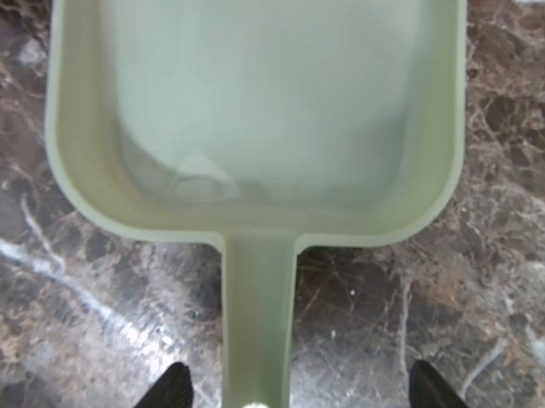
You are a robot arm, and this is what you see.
1. How far ahead, along the approach direction, is the pale green dustpan at <258, 71> from the gripper fingers? Give it in centimetres.
about 6.2 cm
2. What left-right shift would put the TCP in line with the pale green dustpan at <258, 71>? Give it in centimetres.
1.2 cm left
3. Which way, up or down in the wrist camera picture, should the jaws move so they point straight at the pale green dustpan at <258, 71>?
up
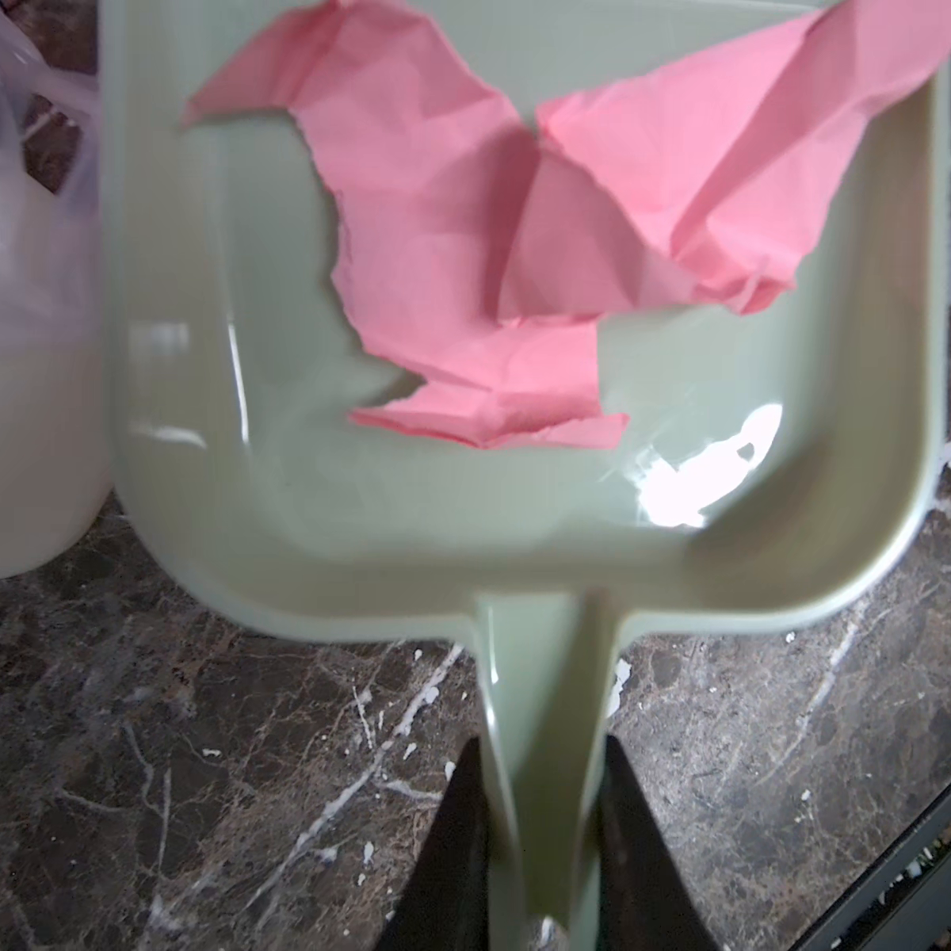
4. How far ahead, along the approach direction, is the pale green dustpan at <372, 509> from the gripper fingers? Give it in centimetres.
about 1.7 cm
5. What left-right shift would put the TCP in line with the pale green dustpan at <372, 509>? Give it in centimetres.
2.8 cm left
6. Which way, up or down in the wrist camera picture, should the jaws move so they point straight at the pale green dustpan at <372, 509>?
up
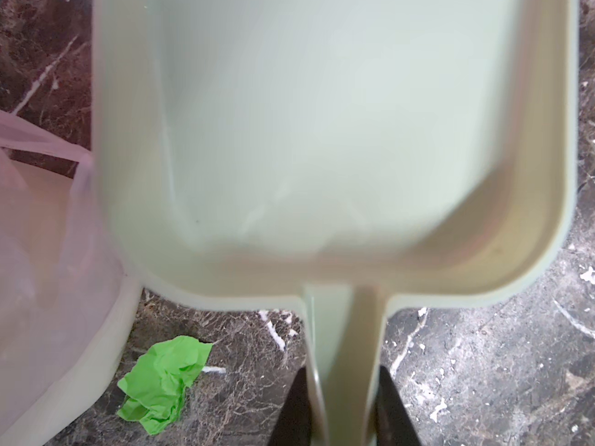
7. How far ahead, along the approach direction, is the pale green dustpan at <330, 108> from the gripper fingers? Give it in centimetres.
about 3.6 cm
8. What left-right shift would put the TCP in line with the pale green dustpan at <330, 108>? Give it in centimetres.
0.3 cm left
9. Which way, up or down in the wrist camera picture, should the jaws move so they point straight at the pale green dustpan at <330, 108>?
up
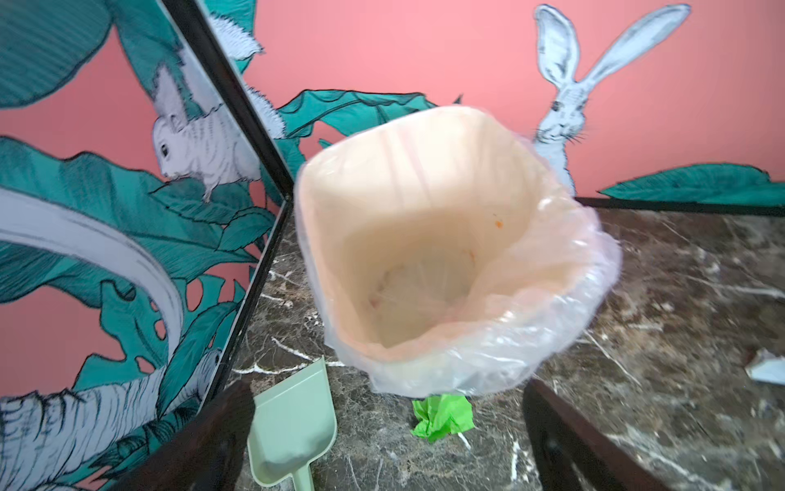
10. How far ahead, along the approach direction, is the lined cream bin at <424, 255> from the gripper fingers? Give it in centimetres.
about 36.8 cm
11. What left-right shift would put the TCP in line with the lined cream bin at <424, 255>? Give it in centimetres.
7.7 cm right
